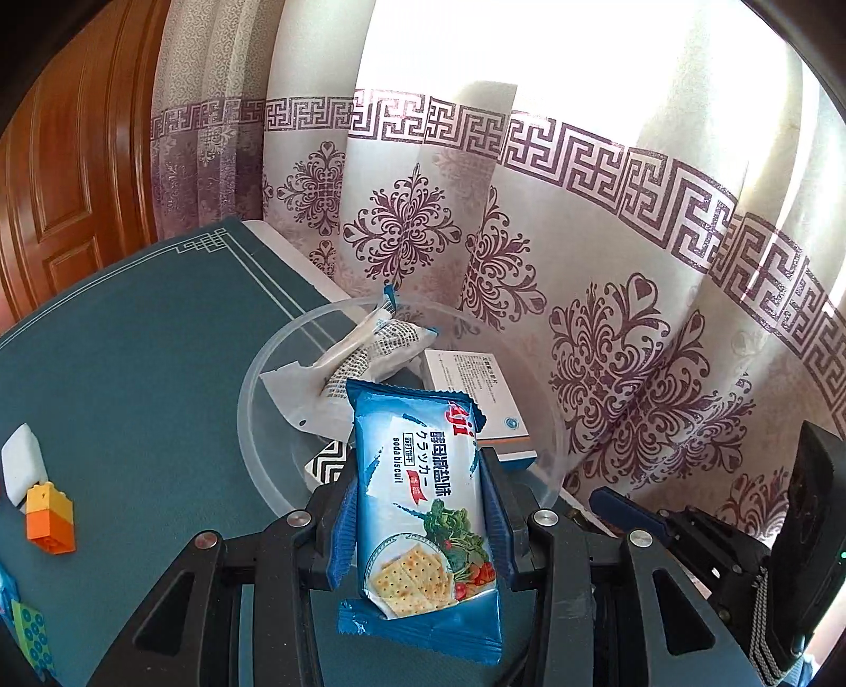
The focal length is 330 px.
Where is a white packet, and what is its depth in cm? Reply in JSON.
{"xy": [310, 397], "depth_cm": 21.0}
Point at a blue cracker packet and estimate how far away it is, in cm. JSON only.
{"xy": [427, 576], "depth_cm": 8.5}
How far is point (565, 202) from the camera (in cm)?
19.3
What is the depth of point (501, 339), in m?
0.280
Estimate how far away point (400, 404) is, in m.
0.118
